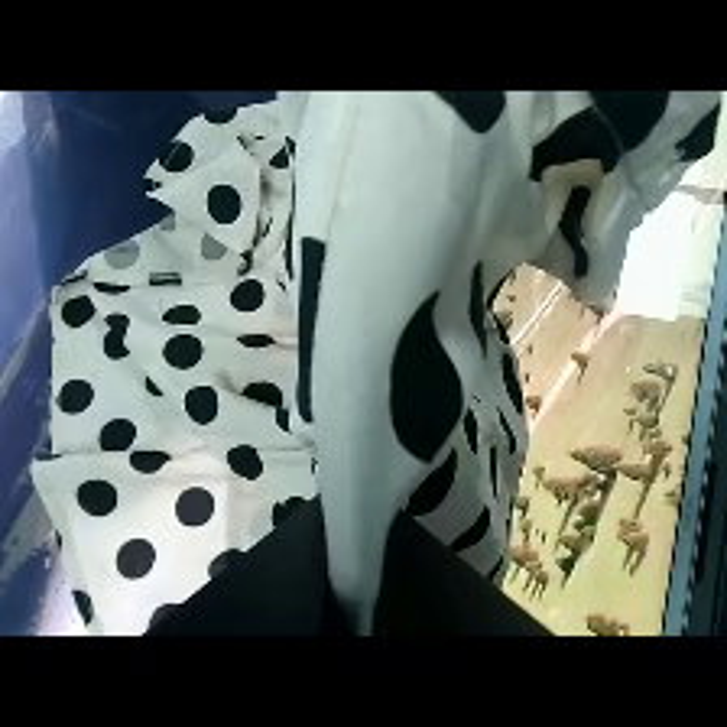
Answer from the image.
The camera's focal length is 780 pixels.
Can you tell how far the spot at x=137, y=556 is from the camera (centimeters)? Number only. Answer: 52.0
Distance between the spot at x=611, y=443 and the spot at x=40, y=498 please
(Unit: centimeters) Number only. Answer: 38.7
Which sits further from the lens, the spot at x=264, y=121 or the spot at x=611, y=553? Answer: spot at x=264, y=121
